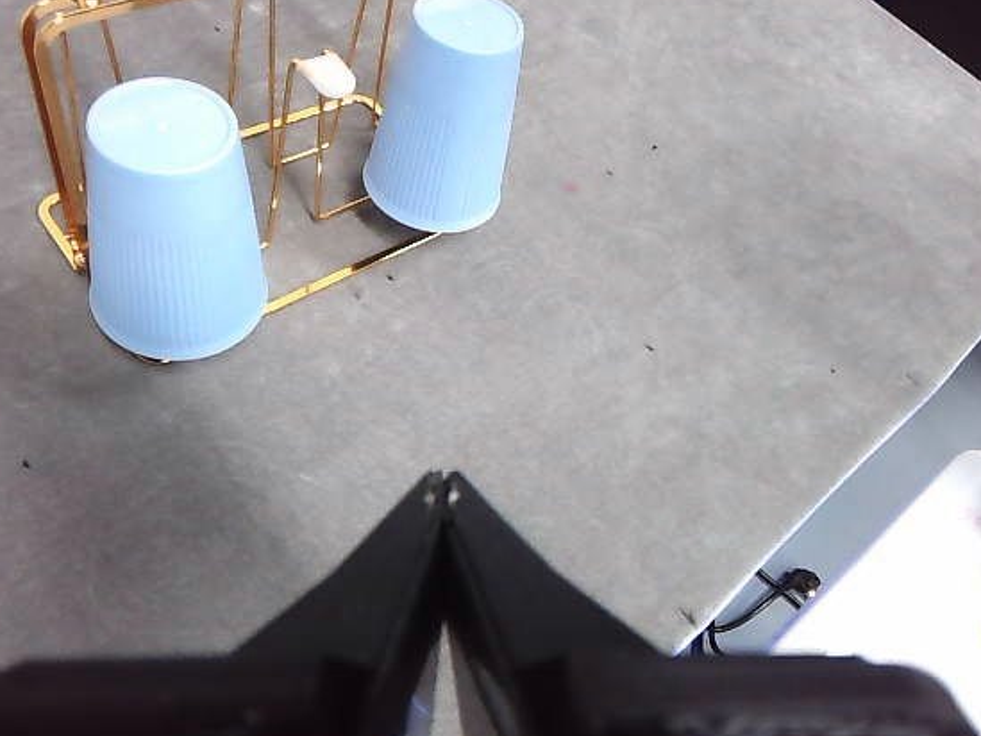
longest dimension the light blue cup located at <172, 227>
Report lengths in centimeters. A rough figure will do. 13 cm
Say the depth of the light blue cup located at <172, 227>. Report lengths in centimeters. A rough figure will do. 33 cm
